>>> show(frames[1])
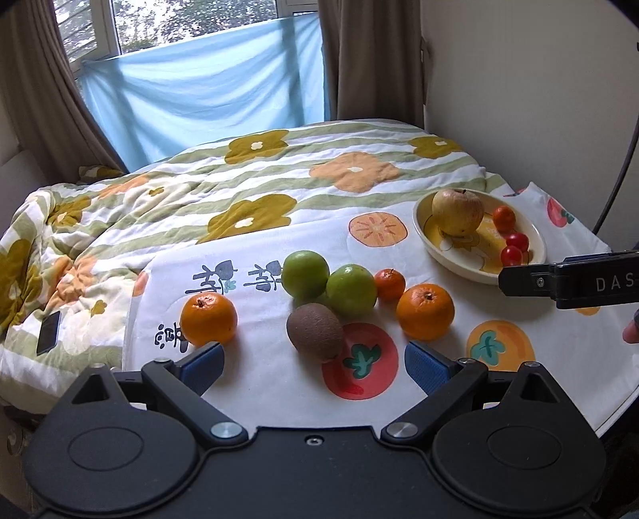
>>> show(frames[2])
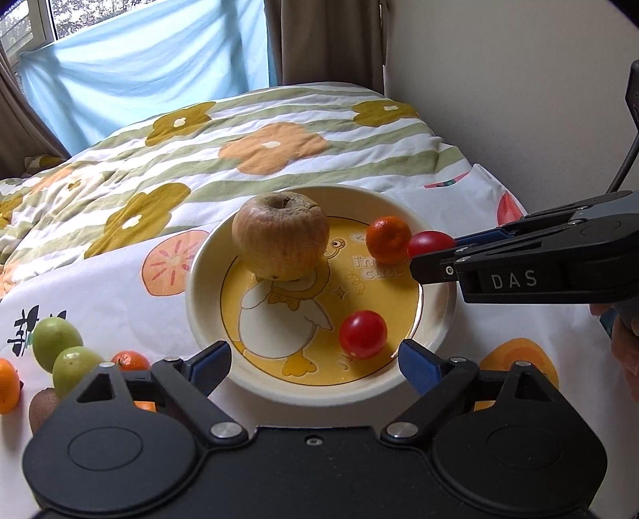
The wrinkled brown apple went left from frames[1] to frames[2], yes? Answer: Yes.
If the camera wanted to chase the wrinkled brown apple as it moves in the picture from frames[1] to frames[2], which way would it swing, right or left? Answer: Left.
